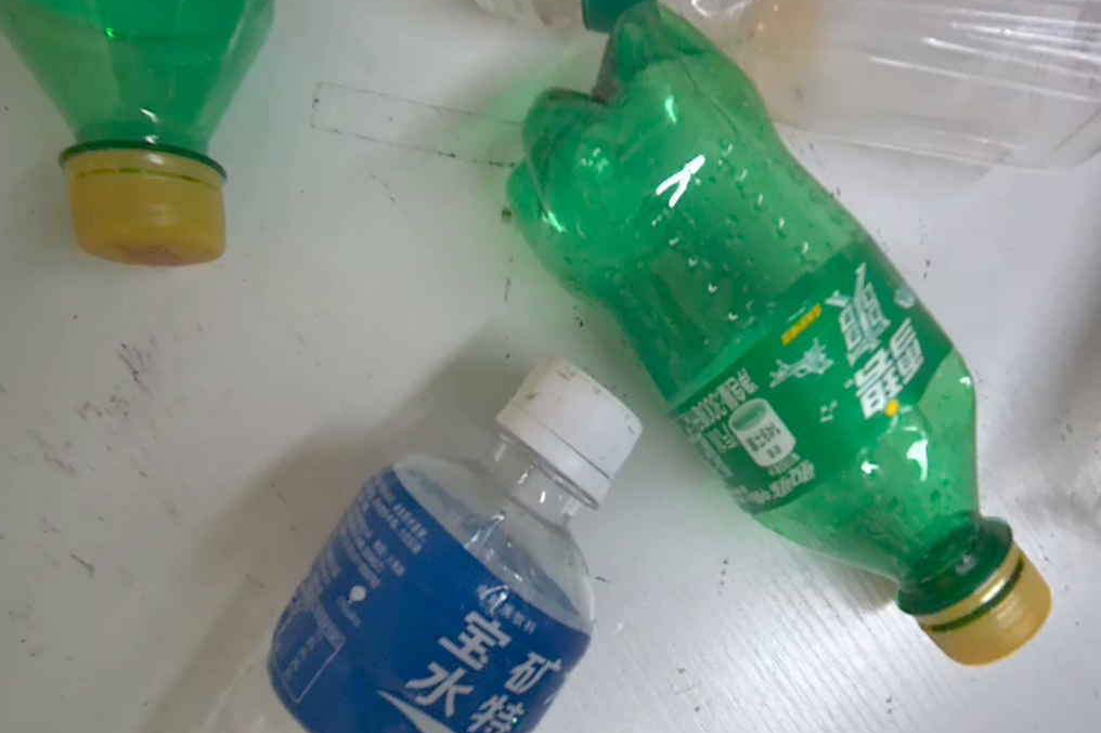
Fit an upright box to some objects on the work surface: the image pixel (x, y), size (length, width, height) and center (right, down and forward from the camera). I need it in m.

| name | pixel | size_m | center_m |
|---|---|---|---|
| green plastic bottle | [780, 339] | [0.159, 0.054, 0.059] | [0.057, 0.005, 0.176] |

